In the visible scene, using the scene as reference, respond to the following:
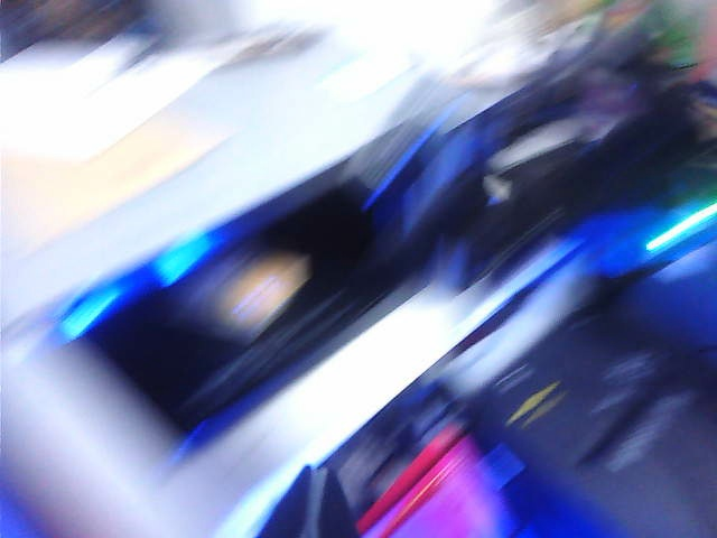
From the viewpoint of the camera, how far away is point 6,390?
0.257 meters

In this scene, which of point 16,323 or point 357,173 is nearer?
point 16,323

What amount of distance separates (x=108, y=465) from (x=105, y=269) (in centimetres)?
12.8

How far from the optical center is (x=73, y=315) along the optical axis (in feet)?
0.939

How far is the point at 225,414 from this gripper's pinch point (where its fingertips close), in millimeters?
164

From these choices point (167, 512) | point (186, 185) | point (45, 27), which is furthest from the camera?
point (45, 27)

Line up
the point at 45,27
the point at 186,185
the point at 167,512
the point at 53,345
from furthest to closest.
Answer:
the point at 45,27
the point at 186,185
the point at 53,345
the point at 167,512

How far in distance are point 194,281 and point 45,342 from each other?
8.2 cm

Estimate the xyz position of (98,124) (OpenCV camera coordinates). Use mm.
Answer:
(-224, -121, 425)

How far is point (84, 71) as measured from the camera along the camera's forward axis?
19.53 inches

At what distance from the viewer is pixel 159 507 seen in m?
0.216

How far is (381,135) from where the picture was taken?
1.340ft

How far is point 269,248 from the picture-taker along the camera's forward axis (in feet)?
1.056

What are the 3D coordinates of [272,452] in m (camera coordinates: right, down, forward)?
(-0.043, 0.082, 0.231)

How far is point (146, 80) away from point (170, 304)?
289 mm

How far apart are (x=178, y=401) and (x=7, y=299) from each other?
0.438 ft

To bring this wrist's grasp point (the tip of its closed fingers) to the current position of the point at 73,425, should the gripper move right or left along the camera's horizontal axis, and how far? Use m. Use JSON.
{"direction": "left", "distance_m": 0.131}

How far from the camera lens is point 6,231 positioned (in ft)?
1.105

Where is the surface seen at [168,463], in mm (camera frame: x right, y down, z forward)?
(-89, 87, 229)

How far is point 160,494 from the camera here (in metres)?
0.220

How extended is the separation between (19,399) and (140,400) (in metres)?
0.061

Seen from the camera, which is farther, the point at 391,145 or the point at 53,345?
the point at 391,145

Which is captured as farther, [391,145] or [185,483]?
[391,145]

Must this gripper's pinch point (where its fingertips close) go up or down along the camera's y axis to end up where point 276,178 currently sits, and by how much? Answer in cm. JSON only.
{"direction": "up", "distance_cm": 10.5}

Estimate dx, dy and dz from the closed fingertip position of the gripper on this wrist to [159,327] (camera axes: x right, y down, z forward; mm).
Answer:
(-106, -6, 187)

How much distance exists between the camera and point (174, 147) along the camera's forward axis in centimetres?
40.1

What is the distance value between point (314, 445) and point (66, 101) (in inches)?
15.82
